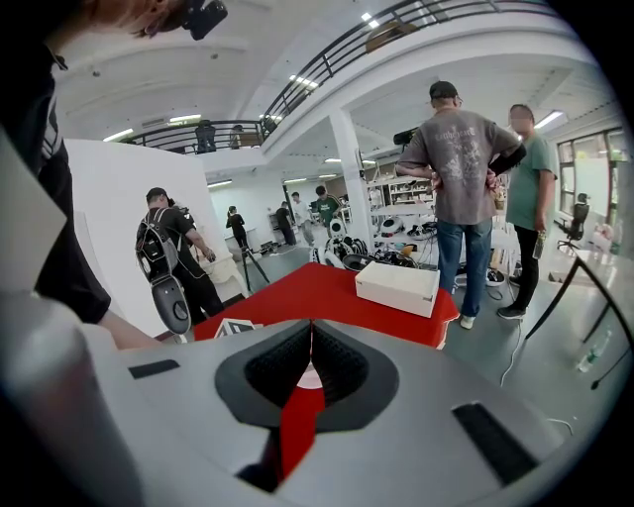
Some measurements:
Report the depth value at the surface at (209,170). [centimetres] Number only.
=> 273.2
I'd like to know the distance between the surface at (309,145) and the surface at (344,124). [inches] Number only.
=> 71.5
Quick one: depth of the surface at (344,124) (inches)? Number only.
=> 69.2
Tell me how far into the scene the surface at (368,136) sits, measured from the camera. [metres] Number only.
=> 3.317
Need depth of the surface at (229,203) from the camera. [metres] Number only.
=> 4.145
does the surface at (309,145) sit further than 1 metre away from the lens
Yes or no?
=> yes
